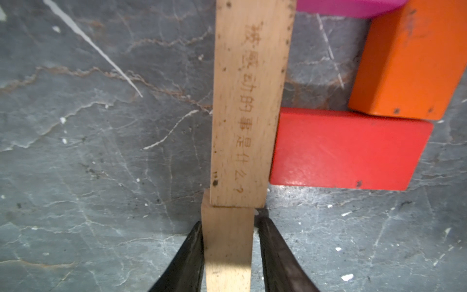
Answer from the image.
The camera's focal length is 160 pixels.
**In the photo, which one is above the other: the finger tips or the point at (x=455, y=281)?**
The finger tips.

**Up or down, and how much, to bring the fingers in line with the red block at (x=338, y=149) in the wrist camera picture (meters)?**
0.056m up.

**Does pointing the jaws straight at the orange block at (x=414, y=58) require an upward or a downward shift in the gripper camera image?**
Up.

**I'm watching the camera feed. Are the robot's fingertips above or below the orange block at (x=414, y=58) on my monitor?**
Below.

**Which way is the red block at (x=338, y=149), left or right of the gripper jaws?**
Right.

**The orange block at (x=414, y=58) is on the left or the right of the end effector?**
Right.

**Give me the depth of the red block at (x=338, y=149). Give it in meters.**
0.064m.

